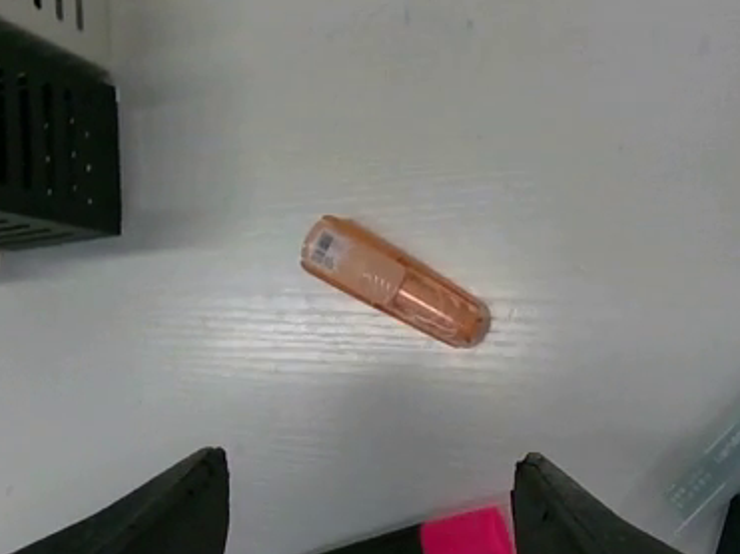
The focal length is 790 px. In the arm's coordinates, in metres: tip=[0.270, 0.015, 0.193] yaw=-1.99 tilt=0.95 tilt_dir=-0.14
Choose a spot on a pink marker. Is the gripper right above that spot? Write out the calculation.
Pink marker: at (453, 551)
Going straight down, the gripper lands at: (549, 424)
Gap right in the picture ~ -0.037 m
Gap up in the picture ~ -0.050 m
Picture right, in the arm's axes = (cos(yaw), sin(yaw)) = (cos(-1.99), sin(-1.99)) = (-0.407, -0.913)
Picture up, in the arm's axes = (-sin(yaw), cos(yaw)) = (0.913, -0.407)
Move = gap right * picture right + gap up * picture up = -0.037 * (-0.407, -0.913) + (-0.050) * (0.913, -0.407) = (-0.031, 0.054) m
Goal = tip + move = (0.270, 0.015) + (-0.031, 0.054) = (0.239, 0.069) m
Distance to move = sqrt((-0.031)**2 + 0.054**2) = 0.062 m
Lined up (within 0.02 m)? 0.062 >= 0.02, so no
